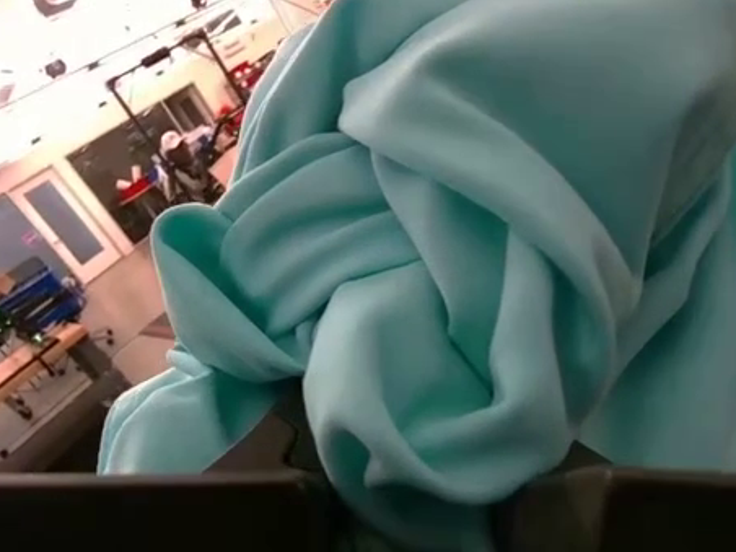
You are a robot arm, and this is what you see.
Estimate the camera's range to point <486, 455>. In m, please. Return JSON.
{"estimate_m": 0.066}
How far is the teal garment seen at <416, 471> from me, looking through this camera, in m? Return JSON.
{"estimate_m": 0.067}
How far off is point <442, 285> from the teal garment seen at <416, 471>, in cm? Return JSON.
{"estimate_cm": 2.6}
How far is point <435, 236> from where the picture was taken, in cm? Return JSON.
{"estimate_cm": 7.8}
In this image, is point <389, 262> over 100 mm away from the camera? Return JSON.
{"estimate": false}
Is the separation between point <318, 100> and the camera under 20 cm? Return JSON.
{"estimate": true}
